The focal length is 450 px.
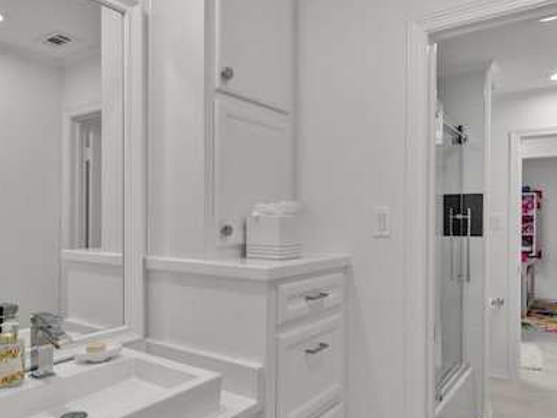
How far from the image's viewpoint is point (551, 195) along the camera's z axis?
7009 millimetres

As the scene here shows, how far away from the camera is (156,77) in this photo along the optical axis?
178 centimetres

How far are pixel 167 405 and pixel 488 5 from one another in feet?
5.35

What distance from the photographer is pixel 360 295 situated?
179 cm

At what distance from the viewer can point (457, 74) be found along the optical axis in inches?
126

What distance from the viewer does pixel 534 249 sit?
6889mm

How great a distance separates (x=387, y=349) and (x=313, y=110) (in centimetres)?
103

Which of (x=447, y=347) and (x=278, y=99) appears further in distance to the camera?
(x=447, y=347)

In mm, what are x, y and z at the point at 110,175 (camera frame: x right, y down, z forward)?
(-616, -117, 1714)

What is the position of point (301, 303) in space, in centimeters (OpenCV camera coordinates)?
(8, 33, 155)

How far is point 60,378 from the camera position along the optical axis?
4.33 feet

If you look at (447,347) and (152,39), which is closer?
(152,39)

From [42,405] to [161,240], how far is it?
0.68 metres

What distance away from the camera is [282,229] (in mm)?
1664

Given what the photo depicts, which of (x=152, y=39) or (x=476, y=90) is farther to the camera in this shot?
(x=476, y=90)

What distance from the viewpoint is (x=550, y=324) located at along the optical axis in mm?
5639

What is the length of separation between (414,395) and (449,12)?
141 cm

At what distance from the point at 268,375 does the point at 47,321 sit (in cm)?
70

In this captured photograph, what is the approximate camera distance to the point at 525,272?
6.74 metres

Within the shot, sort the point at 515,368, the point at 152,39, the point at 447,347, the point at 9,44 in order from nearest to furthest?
1. the point at 9,44
2. the point at 152,39
3. the point at 447,347
4. the point at 515,368

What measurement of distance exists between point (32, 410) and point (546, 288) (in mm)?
7746

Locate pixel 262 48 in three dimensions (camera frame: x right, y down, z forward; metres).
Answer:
(-0.06, -0.63, 1.87)

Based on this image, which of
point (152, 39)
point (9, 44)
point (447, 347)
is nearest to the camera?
point (9, 44)
